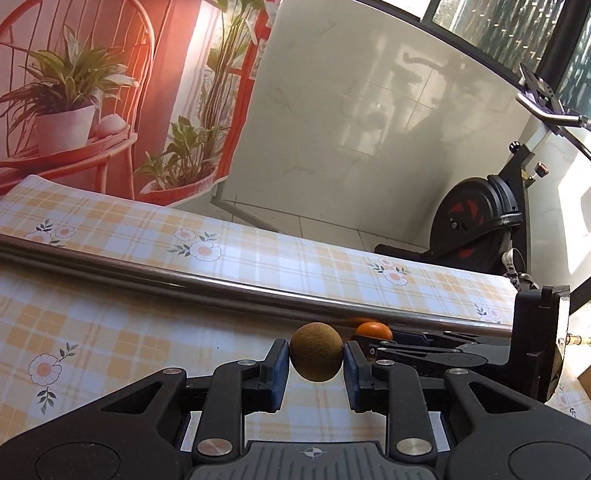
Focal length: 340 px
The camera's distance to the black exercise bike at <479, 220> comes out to 1.172 m.
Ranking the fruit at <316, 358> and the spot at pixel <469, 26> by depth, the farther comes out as the spot at pixel <469, 26>.
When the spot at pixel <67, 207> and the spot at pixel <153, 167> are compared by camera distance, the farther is the spot at pixel <153, 167>.
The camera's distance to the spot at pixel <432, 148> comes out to 1.411 m.
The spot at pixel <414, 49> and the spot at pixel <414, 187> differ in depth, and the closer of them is the spot at pixel <414, 49>.
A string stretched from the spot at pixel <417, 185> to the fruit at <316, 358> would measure 1.525 m.
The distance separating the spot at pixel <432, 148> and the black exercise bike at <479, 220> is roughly 0.426 m.
